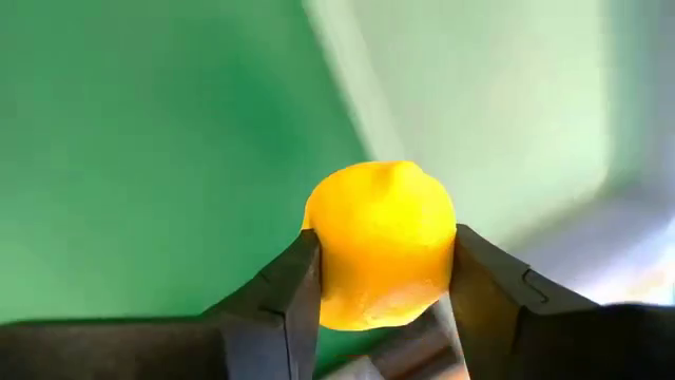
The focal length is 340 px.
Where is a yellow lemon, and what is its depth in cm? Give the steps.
Location: (378, 209)
Edges: (369, 163), (396, 325)
Span in pixels = √((396 − 369)² + (325 − 163)²) = 164 px
Physical span ≈ 4.8 cm
Distance from the camera = focal length × physical span / span in pixels = 340 × 4.8 / 164 = 10.0 cm
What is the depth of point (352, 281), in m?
0.09
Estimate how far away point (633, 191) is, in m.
0.25
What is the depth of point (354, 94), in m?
0.19
